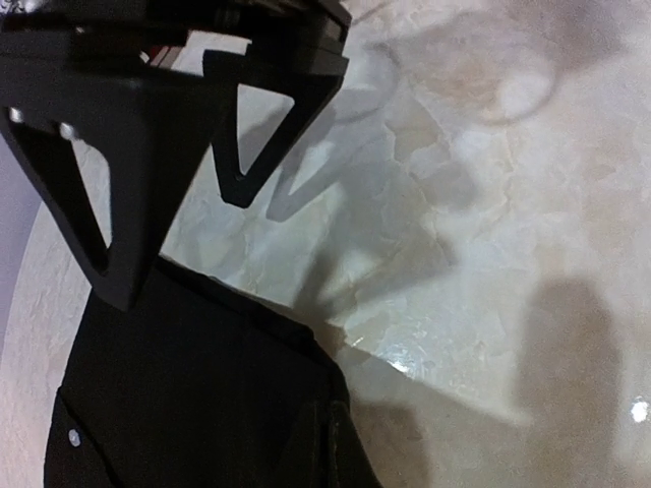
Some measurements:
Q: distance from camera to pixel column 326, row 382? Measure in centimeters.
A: 14 cm
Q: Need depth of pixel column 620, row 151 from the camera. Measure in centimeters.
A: 12 cm
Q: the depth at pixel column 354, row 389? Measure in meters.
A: 0.15 m
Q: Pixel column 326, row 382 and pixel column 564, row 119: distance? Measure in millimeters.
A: 176 mm
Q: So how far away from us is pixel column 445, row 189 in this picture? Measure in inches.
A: 6 in
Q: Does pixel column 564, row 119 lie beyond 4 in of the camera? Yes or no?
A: yes
